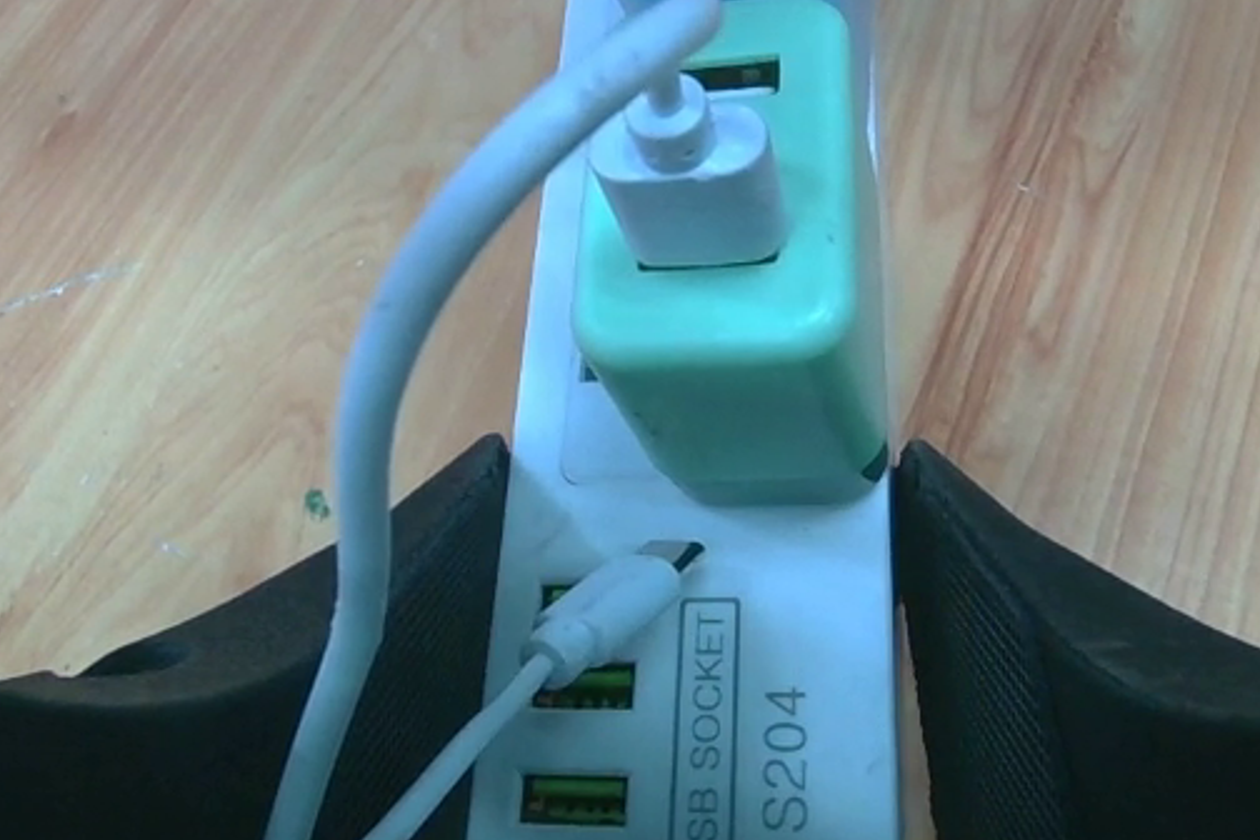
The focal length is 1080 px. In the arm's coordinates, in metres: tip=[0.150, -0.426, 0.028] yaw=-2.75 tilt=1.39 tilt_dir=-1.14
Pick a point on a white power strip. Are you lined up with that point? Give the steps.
White power strip: pixel (718, 801)
Where the gripper would land if lowered vertically: (713, 457)
Offset right in the picture ≈ 0.005 m
Offset up in the picture ≈ -0.045 m
Picture right, in the arm's axes = (cos(yaw), sin(yaw)) = (cos(-2.75), sin(-2.75)) = (-0.924, -0.382)
Picture up, in the arm's axes = (-sin(yaw), cos(yaw)) = (0.382, -0.924)
Move = offset right × picture right + offset up × picture up = 0.005 × (-0.924, -0.382) + (-0.045) × (0.382, -0.924) = (-0.022, 0.040) m
Goal = tip + move = (0.150, -0.426) + (-0.022, 0.040) = (0.128, -0.386) m
Length of the move = √((-0.022)² + 0.040²) = 0.046 m
Lined up (within 0.02 m)? 0.046 ≥ 0.02, so no
